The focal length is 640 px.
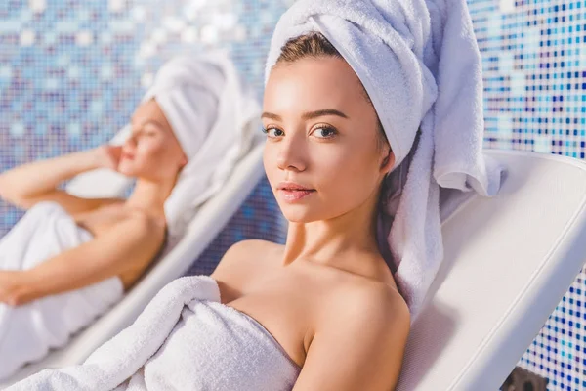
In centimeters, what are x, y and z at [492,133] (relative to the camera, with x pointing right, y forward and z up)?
(58, 186, 18)

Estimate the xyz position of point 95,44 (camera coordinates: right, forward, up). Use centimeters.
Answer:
(-98, 316, 75)

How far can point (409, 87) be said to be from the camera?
3.63ft

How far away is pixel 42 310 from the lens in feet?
5.61

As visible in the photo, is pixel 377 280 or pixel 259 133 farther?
pixel 259 133

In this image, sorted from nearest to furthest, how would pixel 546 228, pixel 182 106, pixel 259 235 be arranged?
1. pixel 546 228
2. pixel 182 106
3. pixel 259 235

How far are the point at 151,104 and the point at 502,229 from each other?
132 cm

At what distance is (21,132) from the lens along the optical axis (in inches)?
123

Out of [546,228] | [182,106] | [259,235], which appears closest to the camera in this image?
[546,228]

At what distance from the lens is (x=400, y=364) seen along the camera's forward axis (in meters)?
1.03

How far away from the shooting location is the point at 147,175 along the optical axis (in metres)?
2.06

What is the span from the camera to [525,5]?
1705mm

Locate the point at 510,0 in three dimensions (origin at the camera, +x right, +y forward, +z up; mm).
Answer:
(599, 1765, 537)

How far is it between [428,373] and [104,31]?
8.86 ft

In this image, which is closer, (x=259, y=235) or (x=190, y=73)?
(x=190, y=73)

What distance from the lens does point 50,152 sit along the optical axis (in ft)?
10.4

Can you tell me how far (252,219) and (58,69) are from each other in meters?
1.27

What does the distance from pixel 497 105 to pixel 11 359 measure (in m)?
1.48

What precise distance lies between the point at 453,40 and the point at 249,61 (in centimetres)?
188

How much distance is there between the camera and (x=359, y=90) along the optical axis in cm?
107

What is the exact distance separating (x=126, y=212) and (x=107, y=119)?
1.24 m

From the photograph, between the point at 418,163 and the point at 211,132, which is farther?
the point at 211,132

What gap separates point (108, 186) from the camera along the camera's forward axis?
244 centimetres
